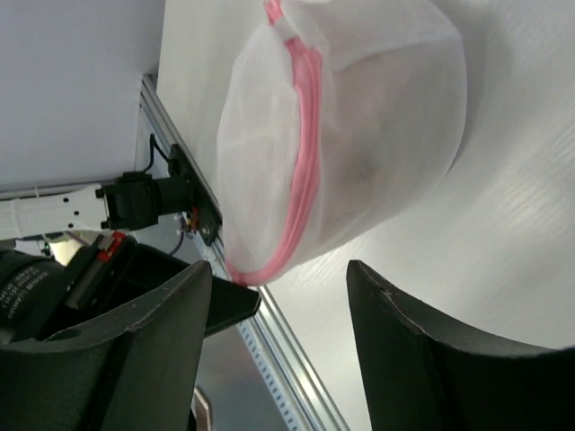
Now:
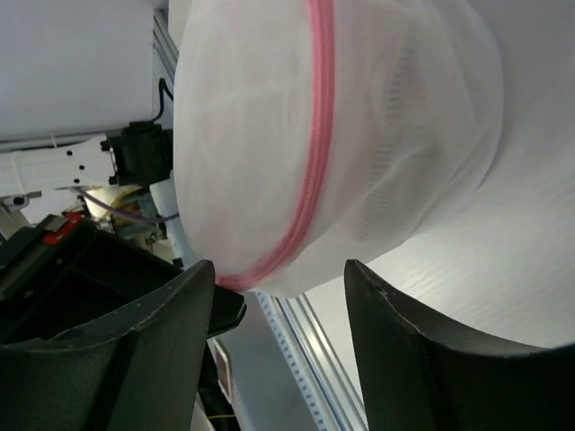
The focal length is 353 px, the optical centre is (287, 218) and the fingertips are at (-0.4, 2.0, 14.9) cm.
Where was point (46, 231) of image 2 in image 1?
[99, 250]
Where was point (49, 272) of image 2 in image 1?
[107, 283]
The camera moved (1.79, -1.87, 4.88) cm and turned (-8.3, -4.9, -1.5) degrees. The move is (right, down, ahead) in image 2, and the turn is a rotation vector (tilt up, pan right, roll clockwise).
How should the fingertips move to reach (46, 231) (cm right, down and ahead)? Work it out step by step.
In image 1: (99, 250)
Lens distortion: small
With the camera's turn undone = (99, 250) rotated by (8.3, 4.9, 1.5) degrees = (136, 194)
Shift in x = 136 - 46 = 90 px
Pixels from centre = 136 - 287 = -151 px
Depth = (focal length * move right - pixels from centre * move ahead) / shift = (353 * 1.79 - (-151) * 4.88) / 90 = (631.87 - (-736.88)) / 90 = 1368.75 / 90 = 15.2 cm
Right of the camera = (x - centre x) * depth / focal length = (46 - 287) * 15.2 / 353 = -10.4 cm
Down from the camera = (y - centre y) * depth / focal length = (231 - 218) * 15.2 / 353 = 0.6 cm
From the fingertips = (right, down, depth) - fingertips = (-10.4, 0.6, 15.2) - (-0.4, 2.0, 14.9) = (-10.0, -1.4, 0.3) cm
Is that point where the fingertips would close? no
